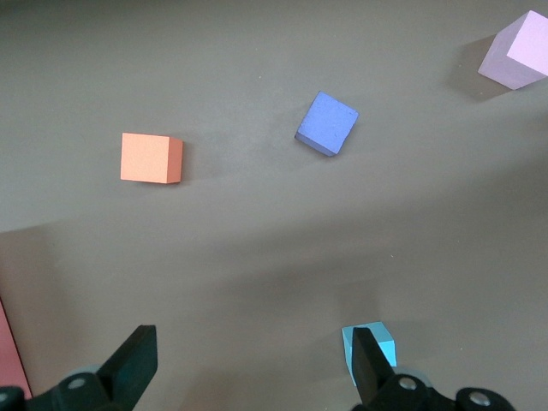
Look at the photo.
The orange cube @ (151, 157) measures 7.7 cm across.
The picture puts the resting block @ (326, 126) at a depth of 41.6 cm.
